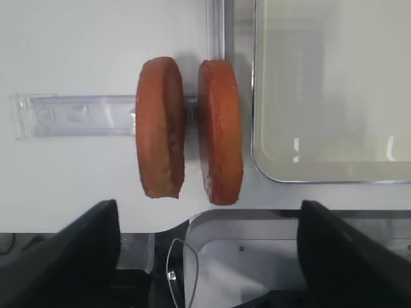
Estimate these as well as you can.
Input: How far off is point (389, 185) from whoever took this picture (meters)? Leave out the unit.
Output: 0.277
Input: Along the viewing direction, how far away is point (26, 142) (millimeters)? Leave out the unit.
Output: 277
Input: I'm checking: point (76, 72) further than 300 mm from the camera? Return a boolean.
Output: False
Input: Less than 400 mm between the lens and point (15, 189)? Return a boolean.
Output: True
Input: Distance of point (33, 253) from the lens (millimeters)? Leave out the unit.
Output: 81
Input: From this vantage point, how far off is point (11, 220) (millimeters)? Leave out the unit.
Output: 297
